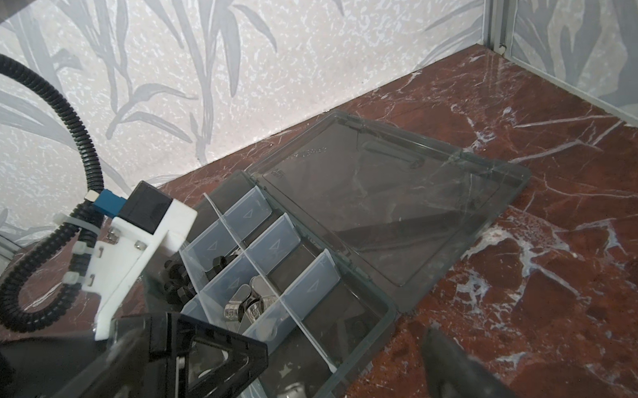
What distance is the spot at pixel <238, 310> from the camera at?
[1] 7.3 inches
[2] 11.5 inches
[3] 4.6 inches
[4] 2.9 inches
2
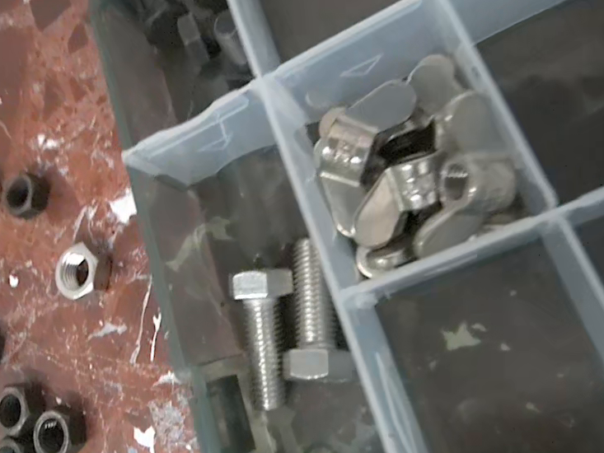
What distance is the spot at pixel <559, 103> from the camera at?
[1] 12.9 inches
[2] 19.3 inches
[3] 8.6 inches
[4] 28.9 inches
3
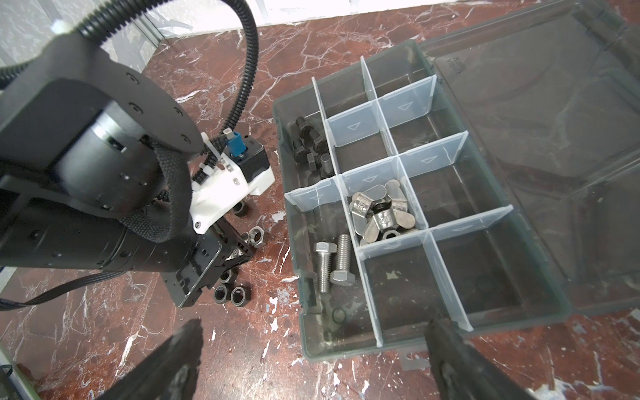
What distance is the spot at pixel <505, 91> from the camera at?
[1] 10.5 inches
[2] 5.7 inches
1
